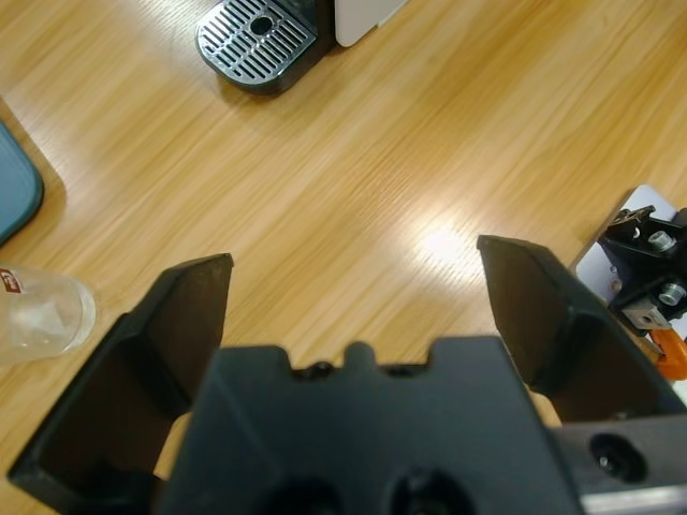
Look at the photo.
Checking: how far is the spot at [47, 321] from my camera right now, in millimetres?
Close to 212 millimetres.
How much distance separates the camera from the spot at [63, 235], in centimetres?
Somewhere near 26.0 centimetres.
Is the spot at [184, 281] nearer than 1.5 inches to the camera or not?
no
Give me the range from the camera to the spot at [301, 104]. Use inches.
Estimated at 11.0 inches.
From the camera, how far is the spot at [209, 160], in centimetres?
I'd estimate 27.1 centimetres.
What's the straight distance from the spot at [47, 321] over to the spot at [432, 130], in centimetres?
Best guess: 32.7 centimetres.
